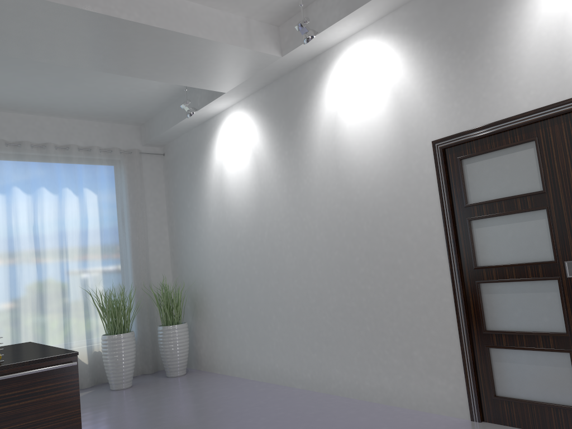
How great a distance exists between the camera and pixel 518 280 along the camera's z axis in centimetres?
329

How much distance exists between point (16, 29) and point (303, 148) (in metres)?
2.61

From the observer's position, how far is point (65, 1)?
3.46 meters

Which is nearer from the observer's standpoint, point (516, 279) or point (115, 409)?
point (516, 279)

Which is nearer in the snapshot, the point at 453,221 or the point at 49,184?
the point at 453,221

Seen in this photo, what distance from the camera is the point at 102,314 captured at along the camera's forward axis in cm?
643

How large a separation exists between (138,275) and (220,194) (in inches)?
70.0

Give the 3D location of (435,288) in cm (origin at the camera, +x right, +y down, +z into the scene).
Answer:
(114, 56, 377)

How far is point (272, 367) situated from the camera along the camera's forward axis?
5358 millimetres

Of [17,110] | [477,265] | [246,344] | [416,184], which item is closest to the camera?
[477,265]

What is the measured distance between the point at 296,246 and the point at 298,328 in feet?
2.73

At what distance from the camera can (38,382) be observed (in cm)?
283

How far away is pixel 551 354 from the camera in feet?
10.4

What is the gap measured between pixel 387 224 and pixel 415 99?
1031 millimetres

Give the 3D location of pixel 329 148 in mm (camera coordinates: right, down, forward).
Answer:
(406, -615, 4641)

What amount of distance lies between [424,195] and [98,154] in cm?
465

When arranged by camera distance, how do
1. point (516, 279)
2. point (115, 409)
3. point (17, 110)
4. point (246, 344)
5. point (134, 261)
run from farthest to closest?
point (134, 261), point (17, 110), point (246, 344), point (115, 409), point (516, 279)

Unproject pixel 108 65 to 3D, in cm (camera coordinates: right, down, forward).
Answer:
(-160, -135, 447)

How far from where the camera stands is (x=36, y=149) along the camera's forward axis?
628 centimetres

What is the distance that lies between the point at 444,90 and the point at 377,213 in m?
1.13

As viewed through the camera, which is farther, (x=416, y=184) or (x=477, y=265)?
(x=416, y=184)

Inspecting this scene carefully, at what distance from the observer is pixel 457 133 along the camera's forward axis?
3601mm

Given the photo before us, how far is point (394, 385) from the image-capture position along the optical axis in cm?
408
